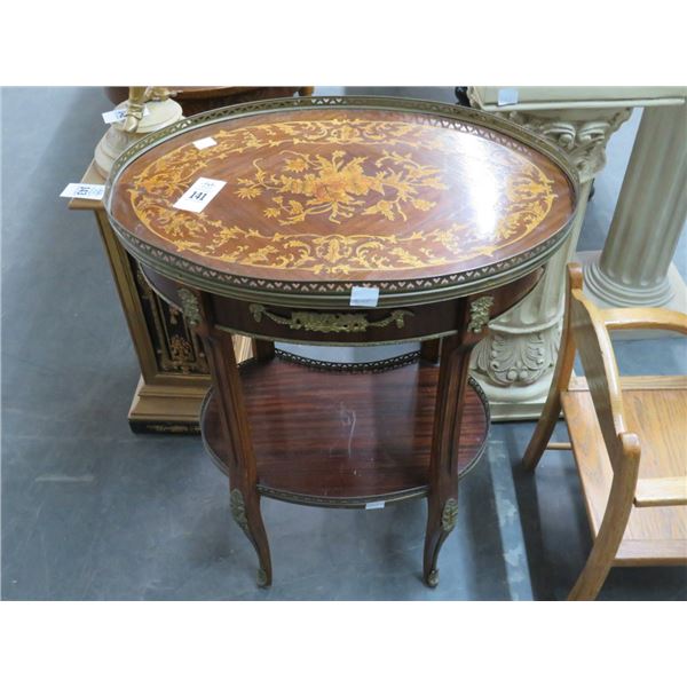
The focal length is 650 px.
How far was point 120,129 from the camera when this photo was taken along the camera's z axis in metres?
1.64

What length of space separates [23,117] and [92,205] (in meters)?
2.71

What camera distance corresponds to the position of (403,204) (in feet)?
4.03

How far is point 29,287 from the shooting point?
2656 millimetres

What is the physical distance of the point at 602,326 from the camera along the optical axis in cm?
129

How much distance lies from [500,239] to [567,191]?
0.75 feet

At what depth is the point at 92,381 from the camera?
229 centimetres

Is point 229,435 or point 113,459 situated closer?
point 229,435

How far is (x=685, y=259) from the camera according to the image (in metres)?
2.65

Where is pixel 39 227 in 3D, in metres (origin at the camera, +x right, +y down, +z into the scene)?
(-1.39, -0.53, 2.98)

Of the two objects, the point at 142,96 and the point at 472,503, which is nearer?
the point at 142,96

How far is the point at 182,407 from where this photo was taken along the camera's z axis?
6.69 ft

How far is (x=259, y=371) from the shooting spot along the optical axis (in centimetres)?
181

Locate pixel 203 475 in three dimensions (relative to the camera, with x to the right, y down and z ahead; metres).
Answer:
(-0.43, 0.40, 1.98)

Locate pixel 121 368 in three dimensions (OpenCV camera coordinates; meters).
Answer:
(-0.80, 0.09, 2.34)

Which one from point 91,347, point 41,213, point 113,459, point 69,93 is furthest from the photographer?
point 69,93

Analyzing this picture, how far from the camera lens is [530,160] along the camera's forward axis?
1332mm

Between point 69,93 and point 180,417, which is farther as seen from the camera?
point 69,93

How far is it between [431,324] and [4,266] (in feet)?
7.63

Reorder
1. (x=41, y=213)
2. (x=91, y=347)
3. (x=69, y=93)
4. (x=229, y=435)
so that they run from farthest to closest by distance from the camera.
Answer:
(x=69, y=93)
(x=41, y=213)
(x=91, y=347)
(x=229, y=435)

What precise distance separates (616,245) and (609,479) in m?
1.10

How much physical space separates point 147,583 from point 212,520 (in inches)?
9.5

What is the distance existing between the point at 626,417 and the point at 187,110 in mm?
1792
